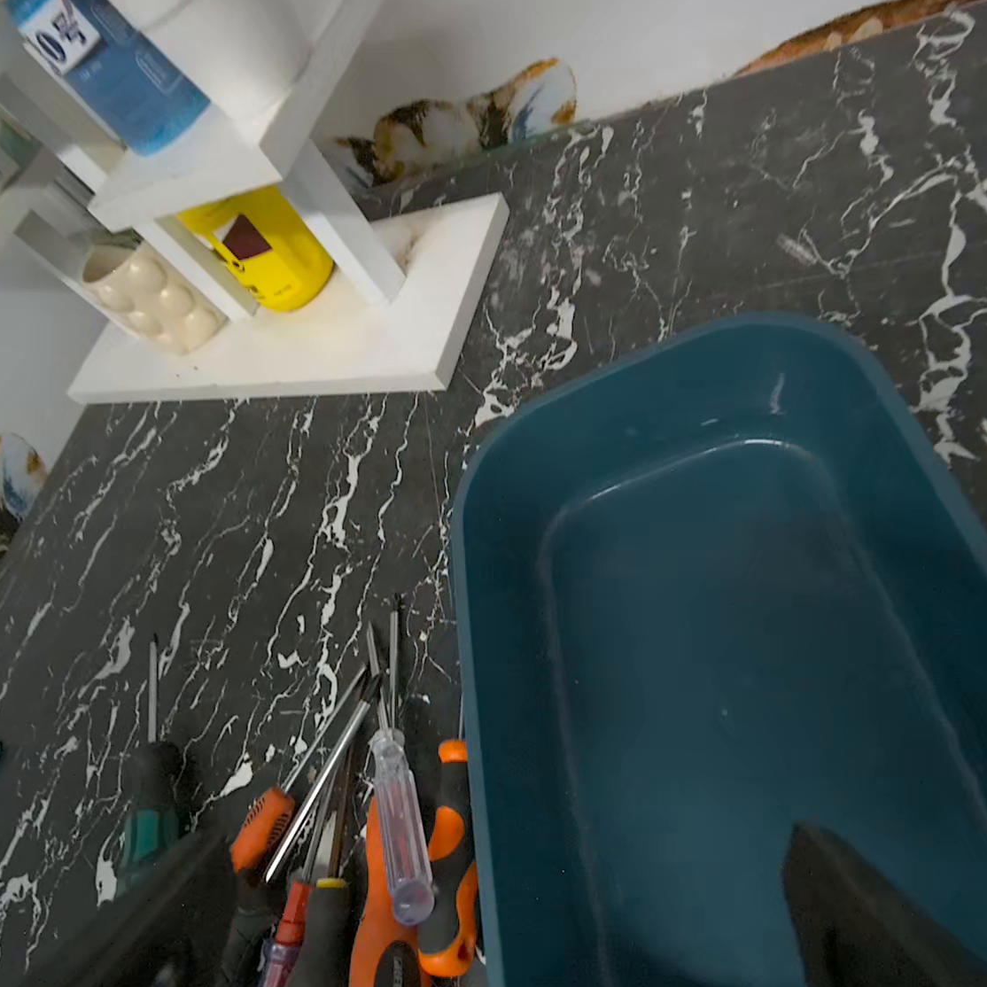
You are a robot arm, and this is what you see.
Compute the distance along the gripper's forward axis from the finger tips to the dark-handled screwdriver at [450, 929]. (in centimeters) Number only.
8.2
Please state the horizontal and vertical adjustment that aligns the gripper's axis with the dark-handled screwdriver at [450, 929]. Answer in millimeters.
left by 25, down by 153
